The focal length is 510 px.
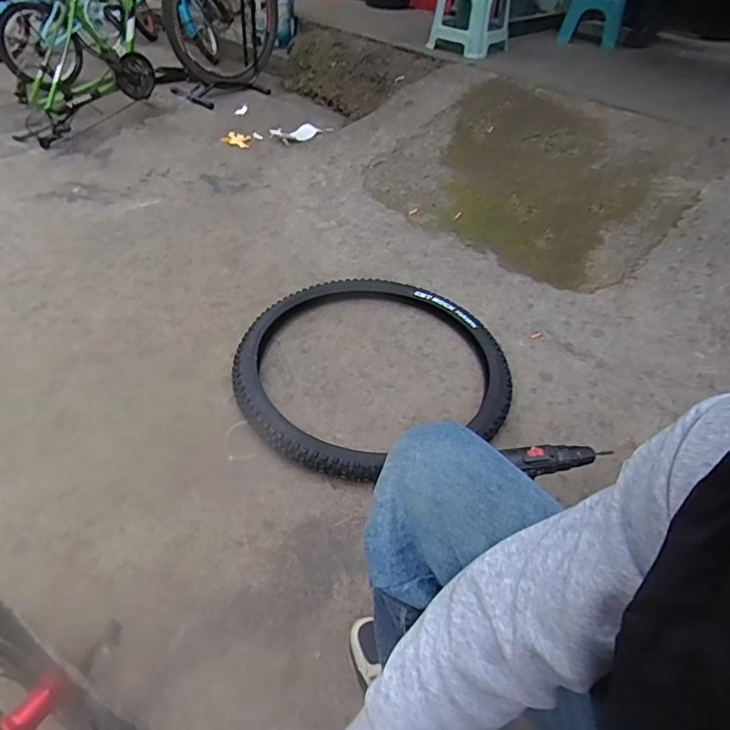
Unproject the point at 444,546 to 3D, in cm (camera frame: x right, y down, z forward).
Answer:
(7.7, 17.6, 49.5)

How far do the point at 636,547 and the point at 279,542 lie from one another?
2.504ft

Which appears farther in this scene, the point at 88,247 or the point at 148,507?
the point at 88,247

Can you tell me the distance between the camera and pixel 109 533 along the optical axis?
970 millimetres

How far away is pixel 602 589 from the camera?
0.323 metres

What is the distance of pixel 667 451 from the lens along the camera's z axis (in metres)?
0.300

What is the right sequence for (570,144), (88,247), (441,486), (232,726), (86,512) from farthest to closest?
(570,144)
(88,247)
(86,512)
(232,726)
(441,486)

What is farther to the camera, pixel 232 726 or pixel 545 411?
pixel 545 411

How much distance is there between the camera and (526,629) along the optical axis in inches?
14.89

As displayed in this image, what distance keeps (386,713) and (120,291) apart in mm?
1410

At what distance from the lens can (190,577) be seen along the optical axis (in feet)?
2.987

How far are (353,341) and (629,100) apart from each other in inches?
68.19

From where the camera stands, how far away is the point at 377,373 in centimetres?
133.0

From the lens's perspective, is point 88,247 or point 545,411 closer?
point 545,411

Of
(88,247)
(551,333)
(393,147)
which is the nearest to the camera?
(551,333)

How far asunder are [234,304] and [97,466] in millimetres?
594

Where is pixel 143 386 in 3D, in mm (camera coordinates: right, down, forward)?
(-552, 53, 1272)

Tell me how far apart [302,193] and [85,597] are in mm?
1597

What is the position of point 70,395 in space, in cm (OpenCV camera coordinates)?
(-70.5, 7.3, 122.4)

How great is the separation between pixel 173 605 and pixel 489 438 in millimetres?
708

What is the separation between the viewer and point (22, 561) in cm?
89.7

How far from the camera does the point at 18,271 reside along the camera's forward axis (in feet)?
5.162

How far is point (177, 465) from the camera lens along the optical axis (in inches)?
43.64
